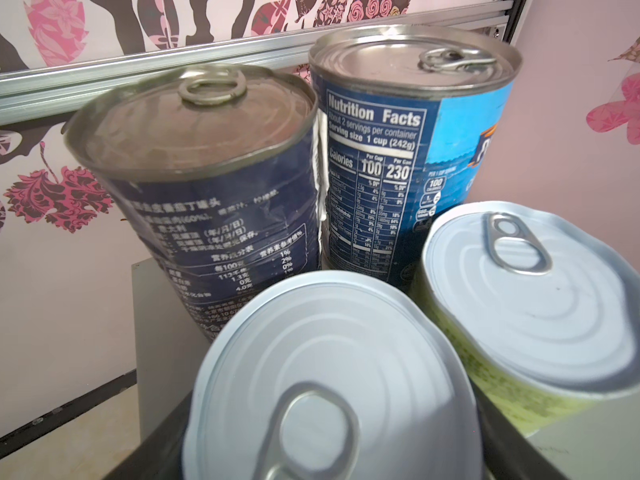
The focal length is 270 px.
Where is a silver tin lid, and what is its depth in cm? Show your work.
Pixel: (331, 385)
Opposite edges: (198, 375), (465, 375)
Size in pixels = 465 - 198 = 267 px
Physical size ≈ 7.5 cm
Distance = focal length * physical size / size in pixels = 270 * 7.5 / 267 = 7.6 cm
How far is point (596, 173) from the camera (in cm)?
47.6
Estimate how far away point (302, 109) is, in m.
0.087
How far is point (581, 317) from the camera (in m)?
0.088
